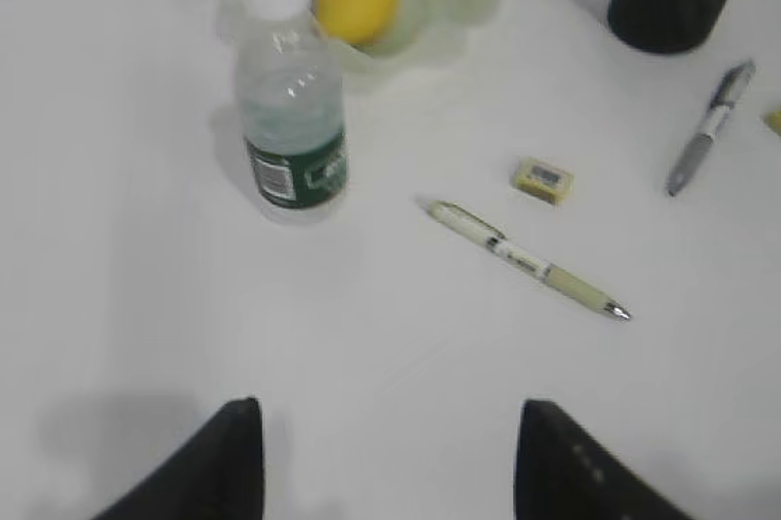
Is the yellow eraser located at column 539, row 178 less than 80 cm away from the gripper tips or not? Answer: Yes.
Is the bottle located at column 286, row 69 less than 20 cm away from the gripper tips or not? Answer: No.
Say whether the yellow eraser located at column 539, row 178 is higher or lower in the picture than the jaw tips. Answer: Higher.
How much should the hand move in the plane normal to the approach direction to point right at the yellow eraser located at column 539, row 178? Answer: Right 10.2 cm; down 3.2 cm.
